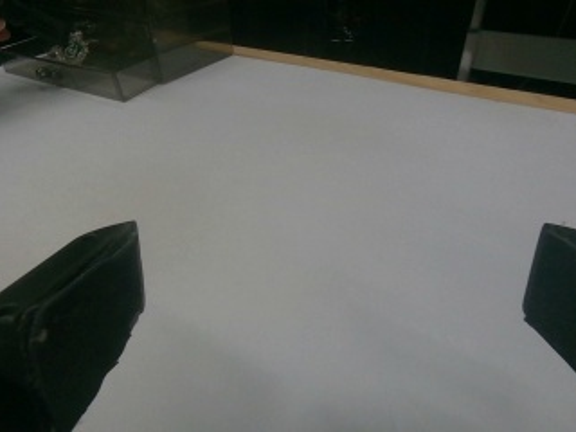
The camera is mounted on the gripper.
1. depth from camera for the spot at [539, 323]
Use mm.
Roughly 86mm
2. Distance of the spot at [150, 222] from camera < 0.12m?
No
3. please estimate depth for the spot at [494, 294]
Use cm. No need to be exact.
Roughly 20cm
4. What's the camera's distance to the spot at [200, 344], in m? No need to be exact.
Roughly 0.19m
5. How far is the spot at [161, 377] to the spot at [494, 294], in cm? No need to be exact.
Roughly 17cm
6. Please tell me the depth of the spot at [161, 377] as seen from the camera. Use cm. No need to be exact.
Roughly 17cm
